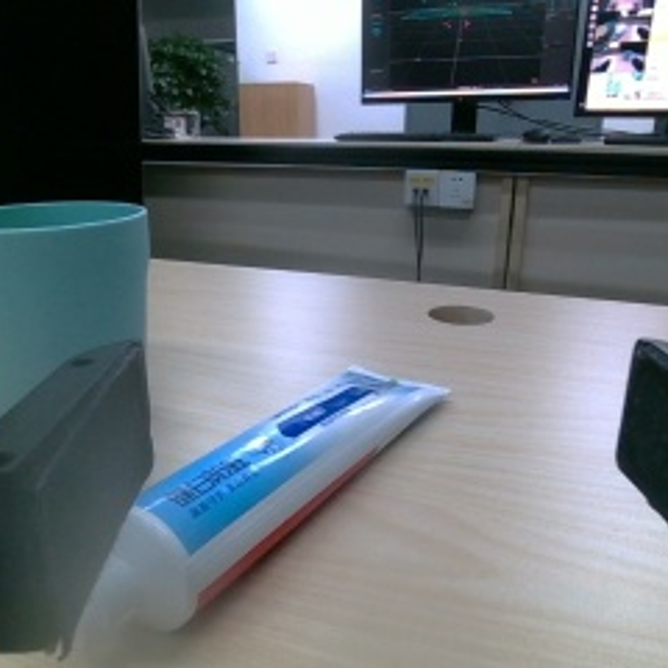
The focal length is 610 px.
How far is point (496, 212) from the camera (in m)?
1.45
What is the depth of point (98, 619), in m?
0.15
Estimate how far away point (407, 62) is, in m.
1.75
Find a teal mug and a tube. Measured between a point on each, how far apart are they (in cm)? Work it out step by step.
Teal mug: at (40, 263), depth ≈ 22.2 cm
Tube: at (210, 521), depth ≈ 17.0 cm
Gap in the image plane ≈ 10.8 cm
Depth gap = 22.2 − 17.0 = 5.2 cm
Straight-line distance = √(gap in the image plane² + depth gap²) = √(10.8² + 5.2²) = 12.0 cm
